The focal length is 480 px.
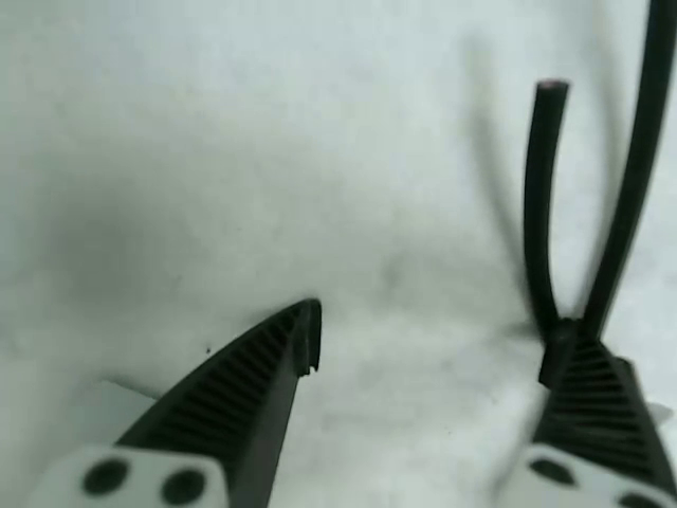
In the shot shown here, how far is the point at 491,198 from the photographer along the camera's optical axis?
0.11m

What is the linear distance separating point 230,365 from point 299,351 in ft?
0.07

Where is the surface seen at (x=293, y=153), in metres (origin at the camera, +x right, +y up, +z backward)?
(-0.009, 0.021, -0.110)

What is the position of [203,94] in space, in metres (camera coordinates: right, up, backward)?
(-0.028, 0.033, -0.105)

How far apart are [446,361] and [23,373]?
12.6 centimetres

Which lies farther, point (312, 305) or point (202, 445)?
point (312, 305)

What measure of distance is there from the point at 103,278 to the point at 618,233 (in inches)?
5.07

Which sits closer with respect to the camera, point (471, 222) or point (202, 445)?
point (202, 445)

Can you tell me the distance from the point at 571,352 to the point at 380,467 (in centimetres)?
7.5

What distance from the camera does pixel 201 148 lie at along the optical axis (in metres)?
0.11

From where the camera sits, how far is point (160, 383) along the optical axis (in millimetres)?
144

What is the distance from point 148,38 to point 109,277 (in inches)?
2.45

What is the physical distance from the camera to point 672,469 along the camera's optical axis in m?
0.07

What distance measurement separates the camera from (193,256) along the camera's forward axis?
123mm

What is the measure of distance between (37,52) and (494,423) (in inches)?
5.91

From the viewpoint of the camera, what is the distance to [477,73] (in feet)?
0.33

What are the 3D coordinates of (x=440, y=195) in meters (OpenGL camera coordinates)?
(0.025, 0.012, -0.111)

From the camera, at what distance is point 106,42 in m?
0.10

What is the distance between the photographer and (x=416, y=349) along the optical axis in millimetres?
131

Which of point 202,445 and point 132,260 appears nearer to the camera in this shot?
point 202,445

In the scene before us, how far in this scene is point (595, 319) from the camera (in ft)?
0.40
